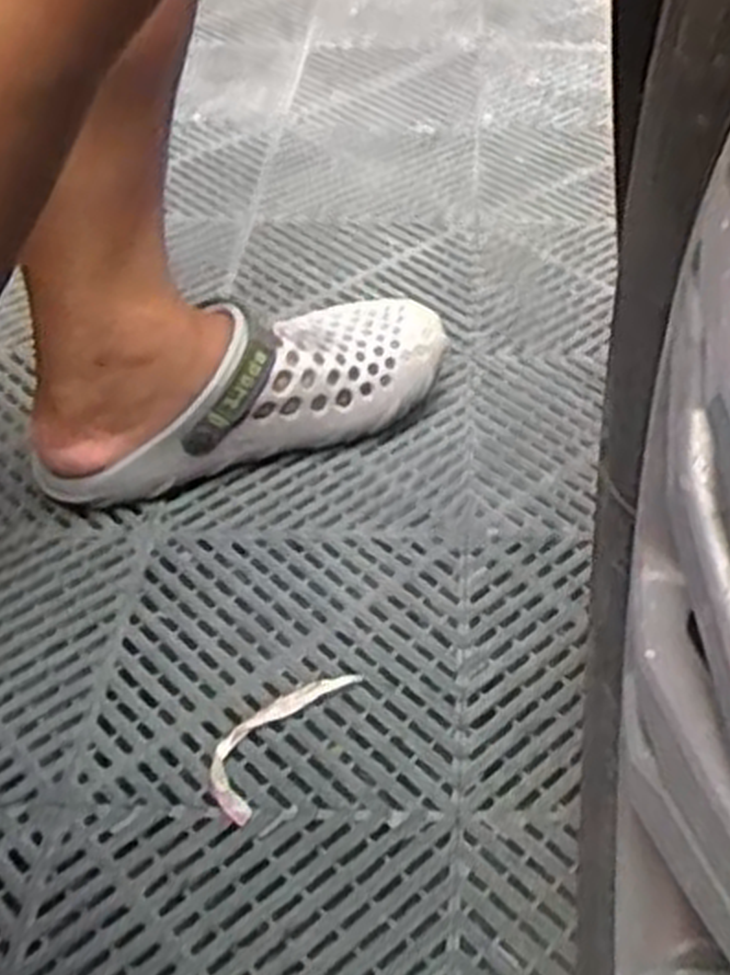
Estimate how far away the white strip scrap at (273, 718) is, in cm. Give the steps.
Edge pixels: (351, 673), (231, 825)
Real span ≈ 10.0 cm
Span in pixels = √((351 − 231)² + (825 − 673)²) = 194 px
Focal length ≈ 1190 px
Depth = focal length × real span / span in pixels = 1190 × 10.0 / 194 = 61.3 cm
